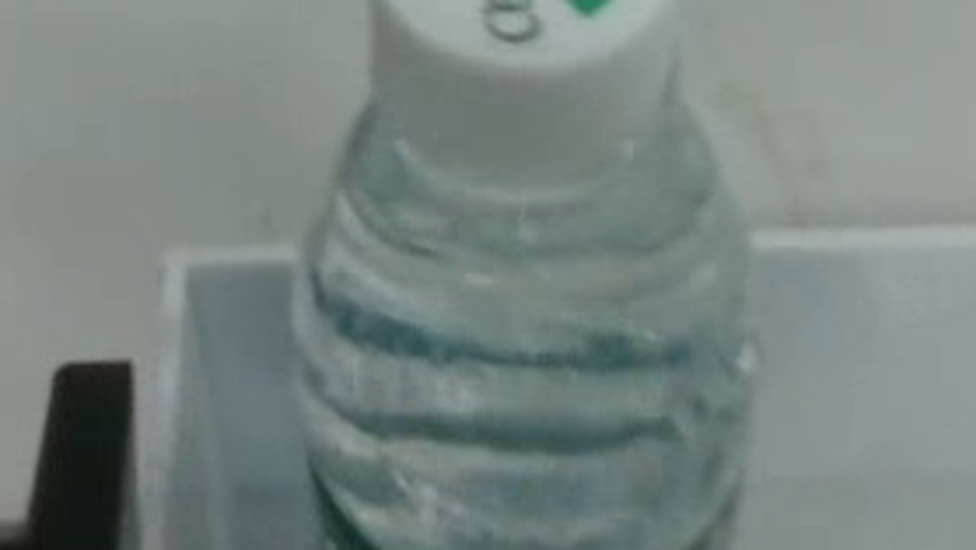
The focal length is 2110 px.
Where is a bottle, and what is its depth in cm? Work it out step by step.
Location: (529, 324)
Opposite edges: (291, 322), (745, 293)
Size in pixels = √((745 − 291)² + (322 − 293)²) = 455 px
True size ≈ 5.6 cm
Depth = focal length × true size / size in pixels = 2110 × 5.6 / 455 = 26.0 cm
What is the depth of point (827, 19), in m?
0.449
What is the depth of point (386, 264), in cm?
24.6
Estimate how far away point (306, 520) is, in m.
0.385
